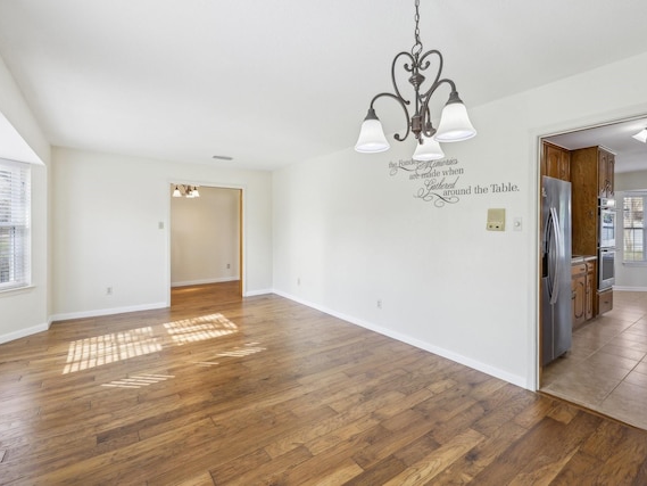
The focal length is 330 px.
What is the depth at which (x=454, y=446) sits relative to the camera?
2.04 m

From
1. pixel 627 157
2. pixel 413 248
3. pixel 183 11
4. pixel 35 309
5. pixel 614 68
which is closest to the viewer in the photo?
pixel 183 11

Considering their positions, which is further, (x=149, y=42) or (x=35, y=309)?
(x=35, y=309)

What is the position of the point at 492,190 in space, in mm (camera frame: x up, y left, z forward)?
(481, -1563, 2962)

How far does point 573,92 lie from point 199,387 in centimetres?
384

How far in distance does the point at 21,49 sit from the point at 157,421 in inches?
105

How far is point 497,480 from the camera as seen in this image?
69.3 inches

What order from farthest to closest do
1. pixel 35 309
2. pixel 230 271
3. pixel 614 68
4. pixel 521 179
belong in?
pixel 230 271 > pixel 35 309 > pixel 521 179 > pixel 614 68

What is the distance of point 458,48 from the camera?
211 cm

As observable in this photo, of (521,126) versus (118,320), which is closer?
(521,126)

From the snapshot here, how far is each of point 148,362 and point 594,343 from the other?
16.4ft

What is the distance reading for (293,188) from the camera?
20.2 ft

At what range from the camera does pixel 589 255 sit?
4553 mm

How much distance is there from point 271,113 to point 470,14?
2.09 metres

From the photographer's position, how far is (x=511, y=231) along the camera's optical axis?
283 cm

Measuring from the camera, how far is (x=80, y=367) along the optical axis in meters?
3.35

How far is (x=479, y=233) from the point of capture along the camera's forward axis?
121 inches

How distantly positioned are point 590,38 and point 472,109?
121 cm

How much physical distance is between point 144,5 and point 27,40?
3.24 feet

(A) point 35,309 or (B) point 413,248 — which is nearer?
(B) point 413,248

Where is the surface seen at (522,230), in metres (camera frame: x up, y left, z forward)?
(0.11, -1.71, 2.74)

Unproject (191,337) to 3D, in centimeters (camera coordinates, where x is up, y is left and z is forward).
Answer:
(-118, 164, 421)

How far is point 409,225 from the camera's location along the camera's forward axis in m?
3.81
